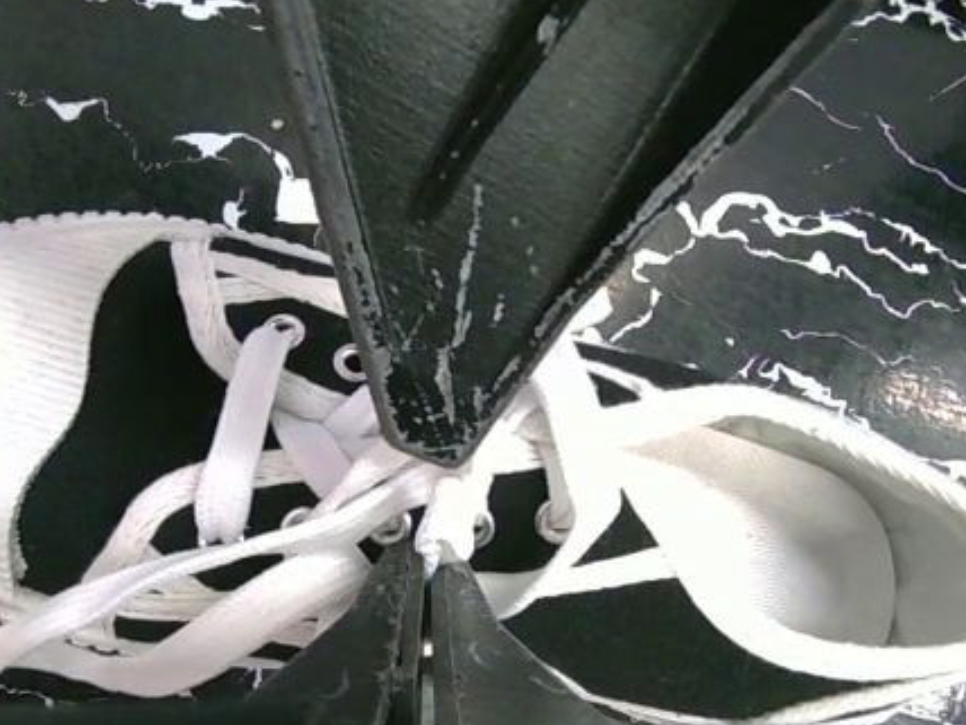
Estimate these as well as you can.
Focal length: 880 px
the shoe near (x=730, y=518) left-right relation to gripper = right
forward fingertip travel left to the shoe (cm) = 3.7
